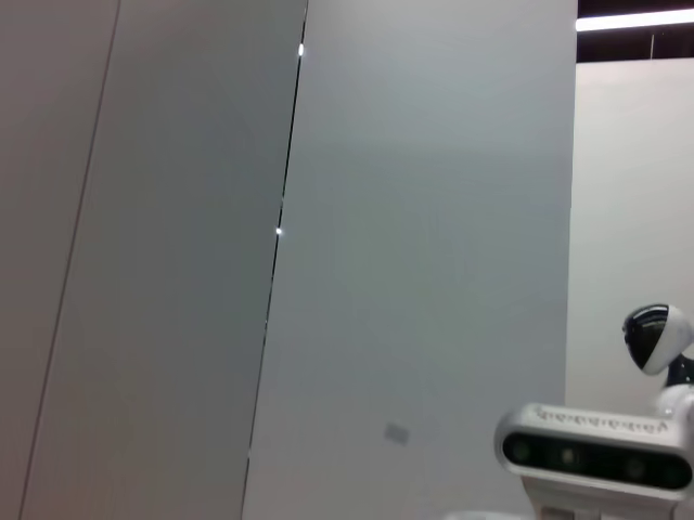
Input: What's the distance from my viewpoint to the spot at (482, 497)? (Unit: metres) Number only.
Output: 0.811
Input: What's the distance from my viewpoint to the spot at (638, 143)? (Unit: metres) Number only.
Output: 2.972
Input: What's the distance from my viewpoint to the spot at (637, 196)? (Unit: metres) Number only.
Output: 2.903
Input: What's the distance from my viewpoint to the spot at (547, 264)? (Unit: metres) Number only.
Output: 0.854
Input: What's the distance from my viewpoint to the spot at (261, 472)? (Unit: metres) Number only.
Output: 0.878
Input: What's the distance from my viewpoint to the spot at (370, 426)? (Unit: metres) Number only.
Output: 0.861
